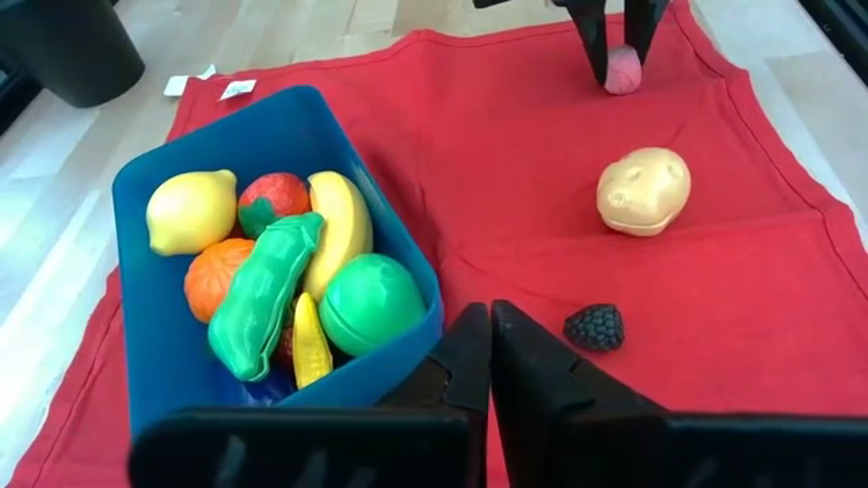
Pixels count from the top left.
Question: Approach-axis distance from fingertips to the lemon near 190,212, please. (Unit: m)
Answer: 0.134 meters

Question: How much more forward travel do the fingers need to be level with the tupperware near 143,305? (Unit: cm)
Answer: 8.6 centimeters

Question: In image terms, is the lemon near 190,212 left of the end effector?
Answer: yes

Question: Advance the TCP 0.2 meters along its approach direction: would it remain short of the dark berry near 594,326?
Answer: no

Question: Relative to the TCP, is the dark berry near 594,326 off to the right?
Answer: yes

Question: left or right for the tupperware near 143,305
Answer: left

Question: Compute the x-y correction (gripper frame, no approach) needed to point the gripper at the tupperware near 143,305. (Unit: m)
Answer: left by 0.149 meters / down by 0.039 meters

